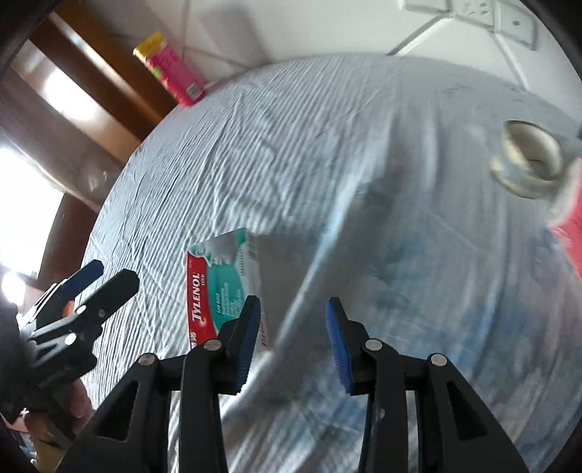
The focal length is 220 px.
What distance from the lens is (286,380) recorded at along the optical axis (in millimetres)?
151

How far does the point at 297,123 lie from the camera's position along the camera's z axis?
23.5cm

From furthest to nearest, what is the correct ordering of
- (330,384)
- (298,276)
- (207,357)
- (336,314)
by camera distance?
(298,276) > (330,384) > (336,314) > (207,357)

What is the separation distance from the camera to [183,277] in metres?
0.219

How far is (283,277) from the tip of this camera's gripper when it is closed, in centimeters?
5.3

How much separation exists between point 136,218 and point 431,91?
1.526ft

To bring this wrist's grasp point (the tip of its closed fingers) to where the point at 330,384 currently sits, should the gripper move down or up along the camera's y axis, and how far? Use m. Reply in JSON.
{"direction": "down", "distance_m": 0.065}

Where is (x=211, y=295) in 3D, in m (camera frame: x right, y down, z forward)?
(-0.064, 0.041, 0.169)

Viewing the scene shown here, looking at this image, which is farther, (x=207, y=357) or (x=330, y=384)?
(x=330, y=384)

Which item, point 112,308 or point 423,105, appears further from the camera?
point 423,105

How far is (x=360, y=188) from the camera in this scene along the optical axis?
18.2 centimetres

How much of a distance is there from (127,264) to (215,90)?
0.370 m

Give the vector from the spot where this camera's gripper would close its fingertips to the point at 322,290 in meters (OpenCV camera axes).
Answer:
(0.022, -0.003, 0.037)

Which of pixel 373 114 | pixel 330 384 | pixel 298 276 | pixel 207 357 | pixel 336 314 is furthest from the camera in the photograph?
pixel 373 114

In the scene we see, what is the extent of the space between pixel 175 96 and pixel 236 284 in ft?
1.422

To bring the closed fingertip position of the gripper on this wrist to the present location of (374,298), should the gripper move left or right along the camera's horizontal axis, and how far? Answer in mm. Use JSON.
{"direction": "right", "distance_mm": 59}

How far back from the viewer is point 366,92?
220 millimetres

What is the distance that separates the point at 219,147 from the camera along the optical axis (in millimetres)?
270

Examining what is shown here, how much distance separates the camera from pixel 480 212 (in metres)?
0.137

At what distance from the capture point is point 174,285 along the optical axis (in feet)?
0.723

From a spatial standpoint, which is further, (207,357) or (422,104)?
(422,104)

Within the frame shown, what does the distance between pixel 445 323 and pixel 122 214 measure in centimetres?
48.6

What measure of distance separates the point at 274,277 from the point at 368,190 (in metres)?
0.108

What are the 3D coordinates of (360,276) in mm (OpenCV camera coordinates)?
(51, 23, 160)

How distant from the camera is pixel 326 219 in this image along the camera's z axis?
184mm

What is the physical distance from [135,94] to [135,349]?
56.6 cm

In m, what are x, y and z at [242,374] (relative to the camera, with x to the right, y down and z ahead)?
(-0.018, 0.048, 0.072)
